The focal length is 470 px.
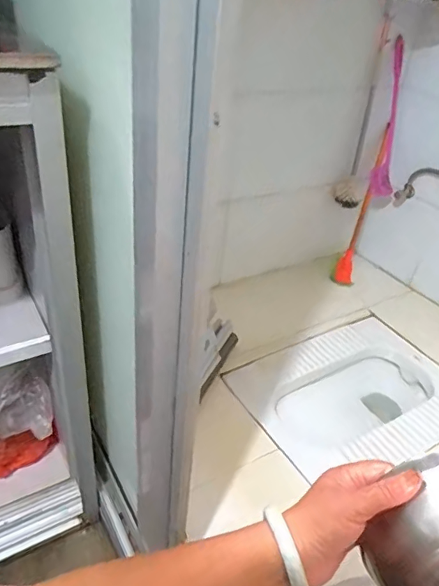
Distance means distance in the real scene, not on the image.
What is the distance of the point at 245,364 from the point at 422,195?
2.555 ft

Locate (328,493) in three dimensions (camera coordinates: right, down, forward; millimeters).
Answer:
(90, 167, 391)

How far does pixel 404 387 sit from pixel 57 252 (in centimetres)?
109.7

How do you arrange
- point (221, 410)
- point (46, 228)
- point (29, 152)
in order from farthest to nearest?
point (221, 410) → point (46, 228) → point (29, 152)

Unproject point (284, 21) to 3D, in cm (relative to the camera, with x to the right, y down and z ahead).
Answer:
(14.3, -59.9, 103.7)

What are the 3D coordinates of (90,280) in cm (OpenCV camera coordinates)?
(-18.0, -1.7, 65.7)

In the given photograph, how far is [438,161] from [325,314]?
581 mm

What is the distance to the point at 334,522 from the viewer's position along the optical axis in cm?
37.1

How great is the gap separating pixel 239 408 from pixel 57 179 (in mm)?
760

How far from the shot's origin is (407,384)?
1.352 meters

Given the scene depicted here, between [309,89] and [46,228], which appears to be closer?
[46,228]

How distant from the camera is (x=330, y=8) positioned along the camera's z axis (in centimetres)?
108.4

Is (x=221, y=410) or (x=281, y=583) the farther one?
(x=221, y=410)

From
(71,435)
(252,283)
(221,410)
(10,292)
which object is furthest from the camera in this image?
(252,283)

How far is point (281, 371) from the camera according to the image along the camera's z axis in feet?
4.061

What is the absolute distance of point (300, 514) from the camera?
15.05 inches

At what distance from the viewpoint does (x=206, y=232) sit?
1359 millimetres

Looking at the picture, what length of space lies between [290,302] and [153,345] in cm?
112.8

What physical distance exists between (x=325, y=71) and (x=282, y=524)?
1147 mm

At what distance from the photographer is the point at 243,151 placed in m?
1.252

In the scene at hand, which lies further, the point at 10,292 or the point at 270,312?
the point at 270,312

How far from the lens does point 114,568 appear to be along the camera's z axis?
34.7 centimetres

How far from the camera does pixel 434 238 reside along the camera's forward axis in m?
1.497
